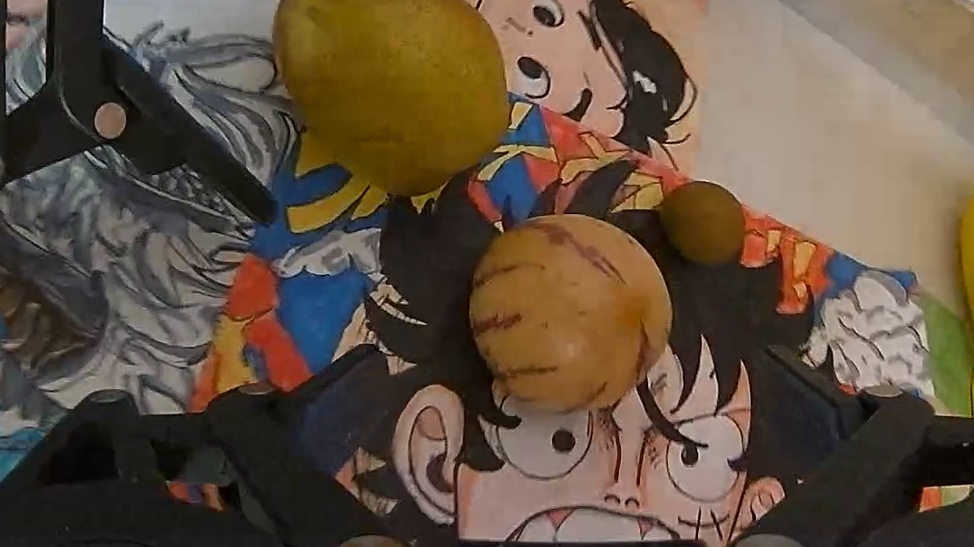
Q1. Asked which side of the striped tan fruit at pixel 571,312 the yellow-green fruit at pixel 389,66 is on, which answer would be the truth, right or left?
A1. left

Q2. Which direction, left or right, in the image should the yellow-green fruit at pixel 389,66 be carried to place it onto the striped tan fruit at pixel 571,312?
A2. right

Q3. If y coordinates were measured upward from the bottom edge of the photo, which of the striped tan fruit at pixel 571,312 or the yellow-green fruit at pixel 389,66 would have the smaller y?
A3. the striped tan fruit

